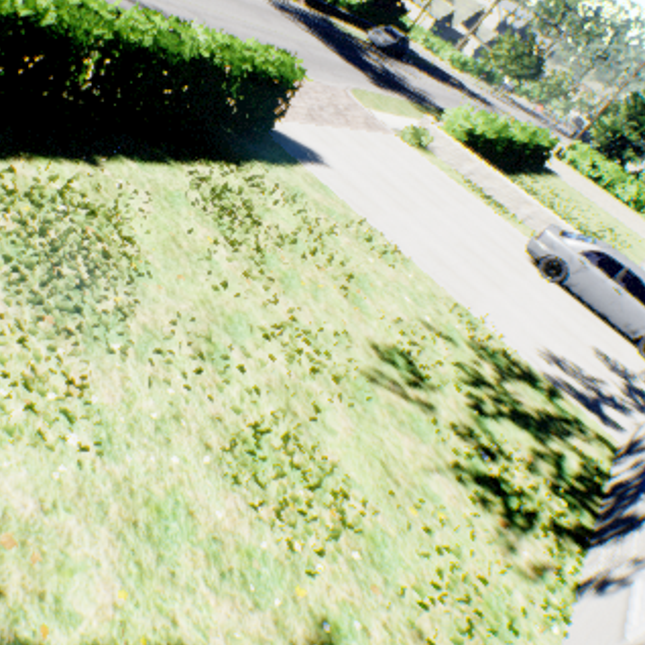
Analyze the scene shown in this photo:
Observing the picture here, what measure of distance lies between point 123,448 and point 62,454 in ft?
1.99

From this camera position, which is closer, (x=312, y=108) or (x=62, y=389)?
(x=62, y=389)

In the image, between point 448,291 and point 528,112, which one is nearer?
point 448,291

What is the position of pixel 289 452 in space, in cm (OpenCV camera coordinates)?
(-41, 131, 721)

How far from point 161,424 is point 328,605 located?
2077 mm

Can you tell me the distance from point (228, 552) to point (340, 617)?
111 cm

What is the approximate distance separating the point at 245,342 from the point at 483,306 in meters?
7.86

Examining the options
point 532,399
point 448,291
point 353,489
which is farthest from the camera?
point 448,291

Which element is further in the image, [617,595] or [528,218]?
[528,218]

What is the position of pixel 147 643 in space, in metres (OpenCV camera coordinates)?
(-1.26, 2.19, 4.82)

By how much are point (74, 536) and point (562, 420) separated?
31.6ft

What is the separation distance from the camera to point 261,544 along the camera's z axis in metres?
6.09

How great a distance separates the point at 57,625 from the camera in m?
4.46

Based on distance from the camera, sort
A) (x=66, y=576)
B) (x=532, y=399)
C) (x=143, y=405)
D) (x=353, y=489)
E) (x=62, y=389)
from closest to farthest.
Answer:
(x=66, y=576) → (x=62, y=389) → (x=143, y=405) → (x=353, y=489) → (x=532, y=399)

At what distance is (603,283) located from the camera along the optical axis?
19.2 m

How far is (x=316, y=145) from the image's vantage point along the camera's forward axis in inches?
666

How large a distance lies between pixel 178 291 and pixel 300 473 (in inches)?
102

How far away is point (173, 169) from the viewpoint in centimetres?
1062

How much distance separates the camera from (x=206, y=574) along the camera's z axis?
18.2 ft

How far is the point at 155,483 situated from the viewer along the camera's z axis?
581 centimetres

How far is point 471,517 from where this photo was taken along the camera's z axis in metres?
8.47

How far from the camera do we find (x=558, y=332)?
16568 mm

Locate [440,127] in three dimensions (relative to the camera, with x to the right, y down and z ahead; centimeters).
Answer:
(455, -785, 2633)
